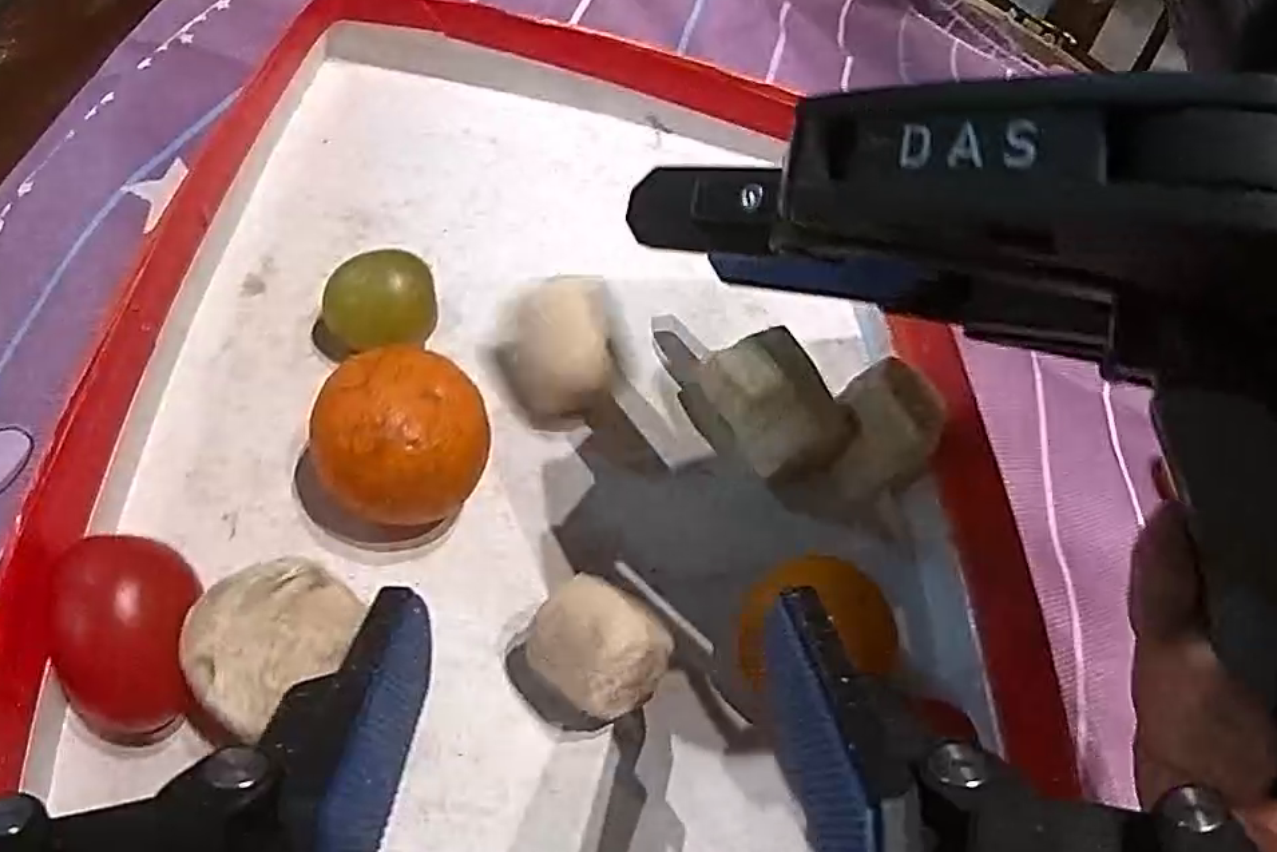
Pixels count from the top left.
From the red-rimmed white tray at (x=177, y=244), in which camera directions and by how much does the green grape at (x=377, y=297) lie? Left/right, up/down, forward/back please. I need it in inches.

right by 1.9 / down by 0.5 / forward by 0.4

Toward which side of the frame must the red tomato at (x=117, y=652) be moved to get to the beige chunk? Say left or right.

right

Imagine the robot picked up the red tomato at (x=117, y=652) and placed it at the red-rimmed white tray at (x=177, y=244). Would it have moved the object closer to the camera or farther from the camera?

farther

